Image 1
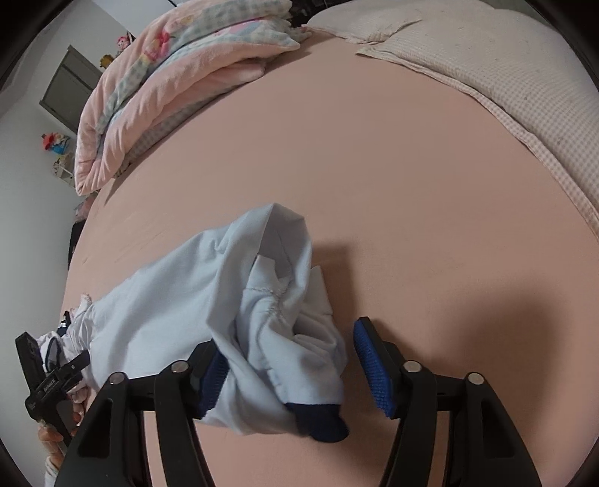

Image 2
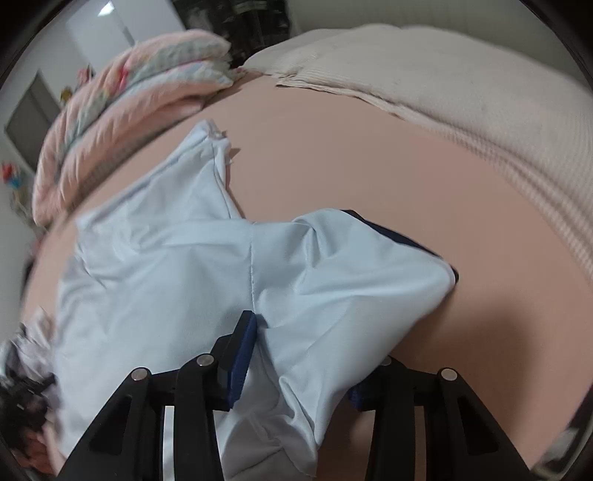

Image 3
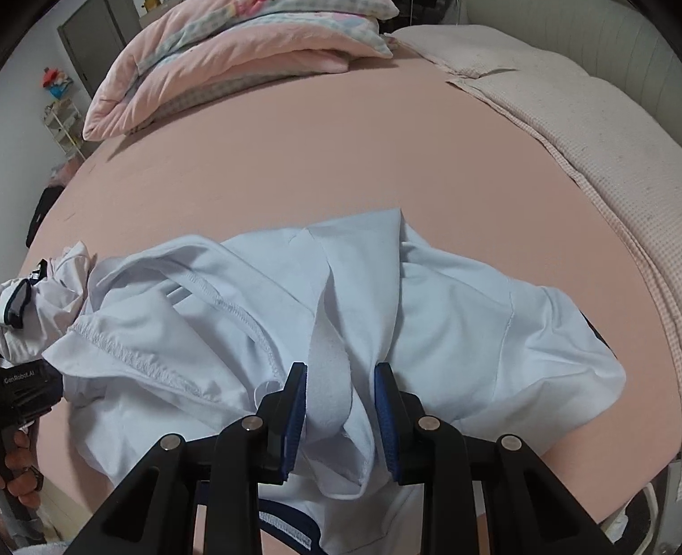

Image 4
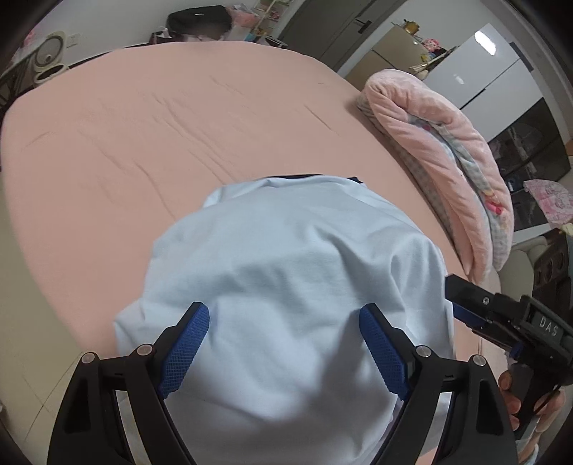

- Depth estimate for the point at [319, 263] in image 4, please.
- About 12.1 centimetres from the camera.
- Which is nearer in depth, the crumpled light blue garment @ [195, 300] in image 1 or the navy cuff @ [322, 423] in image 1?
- The nearer one is the navy cuff.
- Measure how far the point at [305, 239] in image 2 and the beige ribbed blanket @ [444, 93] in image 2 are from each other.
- About 22.5 centimetres, straight-line.
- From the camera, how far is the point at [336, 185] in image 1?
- Around 18.2 centimetres.
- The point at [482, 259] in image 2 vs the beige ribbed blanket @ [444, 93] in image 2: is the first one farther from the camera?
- No
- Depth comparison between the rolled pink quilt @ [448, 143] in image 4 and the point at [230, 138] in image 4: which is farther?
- The rolled pink quilt @ [448, 143] in image 4 is further away.
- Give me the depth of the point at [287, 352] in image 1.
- The camera is 8.3 centimetres from the point at [287, 352] in image 1.
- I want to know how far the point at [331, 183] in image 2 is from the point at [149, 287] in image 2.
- Estimated: 16.8 centimetres.
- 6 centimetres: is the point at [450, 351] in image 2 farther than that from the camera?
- Yes
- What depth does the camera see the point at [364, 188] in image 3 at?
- Its depth is about 26.1 centimetres.
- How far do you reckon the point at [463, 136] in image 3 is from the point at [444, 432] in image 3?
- Straight line: 34.7 centimetres.
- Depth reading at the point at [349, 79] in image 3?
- 47.3 centimetres or so.
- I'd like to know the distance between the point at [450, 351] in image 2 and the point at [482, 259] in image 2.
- Approximately 5.6 centimetres.
